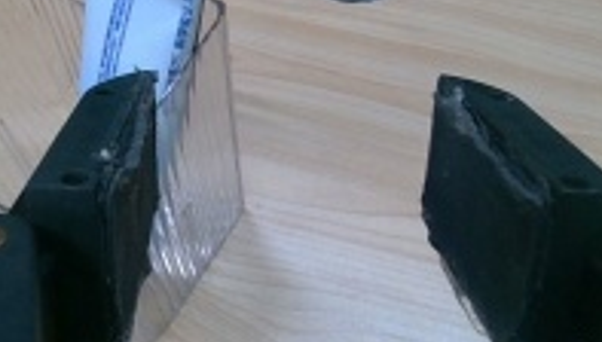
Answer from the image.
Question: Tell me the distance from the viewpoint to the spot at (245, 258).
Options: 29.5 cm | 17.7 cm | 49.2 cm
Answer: 29.5 cm

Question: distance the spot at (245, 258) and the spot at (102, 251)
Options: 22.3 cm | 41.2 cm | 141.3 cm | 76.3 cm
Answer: 22.3 cm

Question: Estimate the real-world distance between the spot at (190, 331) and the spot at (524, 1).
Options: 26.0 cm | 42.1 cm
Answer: 26.0 cm

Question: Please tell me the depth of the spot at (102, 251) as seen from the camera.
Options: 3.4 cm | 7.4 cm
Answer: 7.4 cm

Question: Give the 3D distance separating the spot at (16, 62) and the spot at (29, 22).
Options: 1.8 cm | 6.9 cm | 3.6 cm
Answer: 1.8 cm

